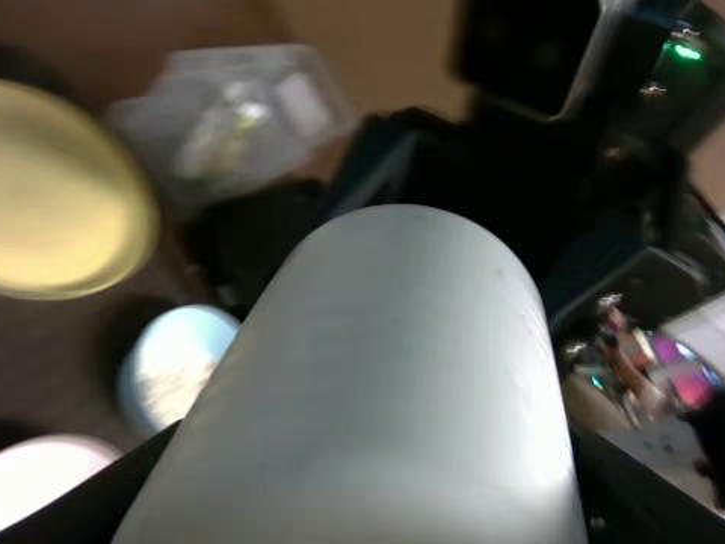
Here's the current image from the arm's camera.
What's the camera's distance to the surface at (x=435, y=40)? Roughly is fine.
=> Its depth is about 0.84 m.
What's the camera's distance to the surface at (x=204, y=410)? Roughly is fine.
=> Its depth is about 0.08 m.
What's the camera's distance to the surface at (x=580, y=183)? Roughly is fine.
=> Its depth is about 0.17 m.
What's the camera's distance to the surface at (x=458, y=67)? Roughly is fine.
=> Its depth is about 0.16 m.
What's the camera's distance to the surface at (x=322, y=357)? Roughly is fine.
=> Its depth is about 0.07 m.
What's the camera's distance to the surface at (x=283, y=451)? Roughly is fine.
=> Its depth is about 0.06 m.
